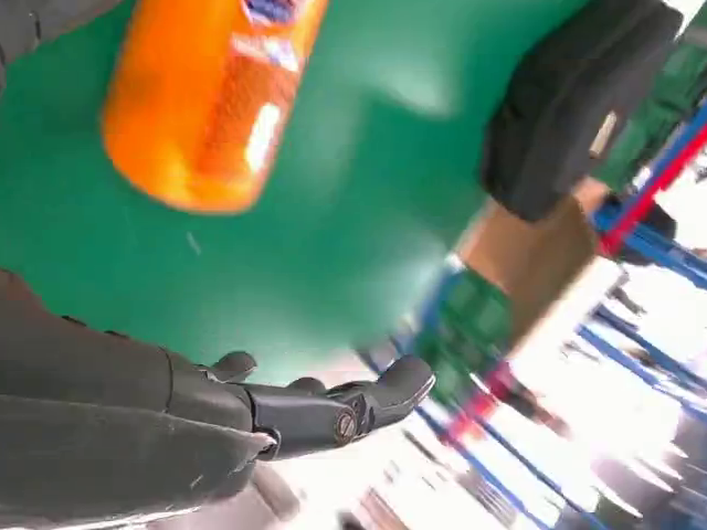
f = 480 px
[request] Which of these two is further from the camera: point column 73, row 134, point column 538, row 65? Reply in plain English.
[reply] Point column 538, row 65, by depth.
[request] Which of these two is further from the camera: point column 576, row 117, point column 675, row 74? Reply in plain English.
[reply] Point column 675, row 74, by depth.
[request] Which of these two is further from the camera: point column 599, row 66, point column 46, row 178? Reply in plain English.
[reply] Point column 599, row 66, by depth.
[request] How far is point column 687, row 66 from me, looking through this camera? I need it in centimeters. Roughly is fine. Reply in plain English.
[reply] About 210 cm.
